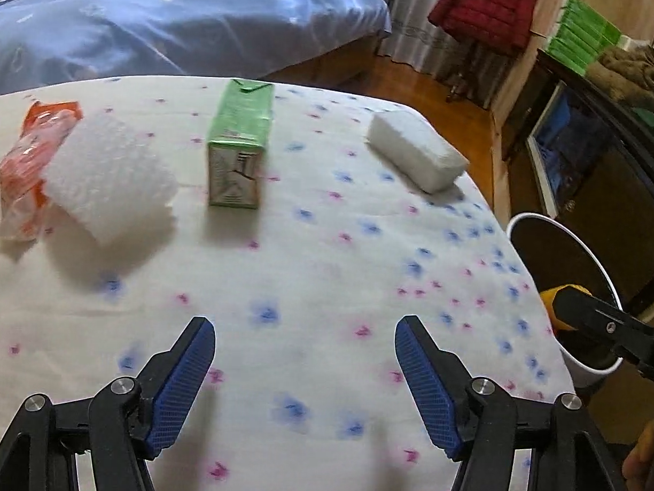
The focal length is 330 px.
Of the white foam block at (417, 148) and the flowered quilt at (265, 270), the shallower in depth is the flowered quilt.
Of the red jacket at (484, 2) and the orange-red wrapper at (31, 163), the shallower in depth is the orange-red wrapper.
Of the green drink carton at (239, 145) and the blue bed at (158, 24), the shallower in depth is the green drink carton.
The green drink carton at (239, 145) is approximately 1.2 in in width.
